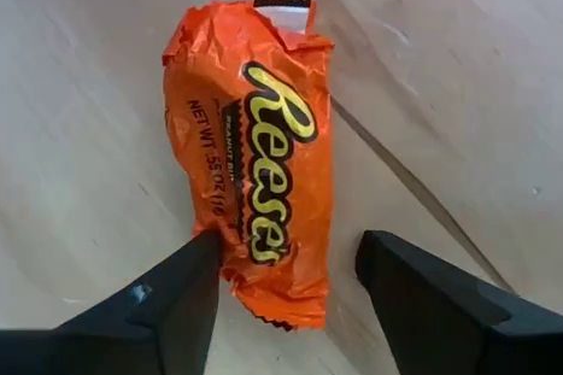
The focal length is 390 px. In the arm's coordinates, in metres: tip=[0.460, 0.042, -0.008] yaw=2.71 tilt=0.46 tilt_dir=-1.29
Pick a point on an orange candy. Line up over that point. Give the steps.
Orange candy: pixel (258, 157)
Going straight down, the gripper lands at: (302, 250)
Offset right in the picture ≈ -0.005 m
Offset up in the picture ≈ 0.024 m
Picture right, in the arm's axes = (cos(yaw), sin(yaw)) = (cos(2.71), sin(2.71)) = (-0.908, 0.418)
Picture up, in the arm's axes = (-sin(yaw), cos(yaw)) = (-0.418, -0.908)
Move = offset right × picture right + offset up × picture up = -0.005 × (-0.908, 0.418) + 0.024 × (-0.418, -0.908) = (-0.005, -0.024) m
New position = tip + move = (0.460, 0.042) + (-0.005, -0.024) = (0.455, 0.018) m
Length of the move = √((-0.005)² + (-0.024)²) = 0.025 m
Lined up before the move (within 0.02 m)? 0.025 ≥ 0.02, so no
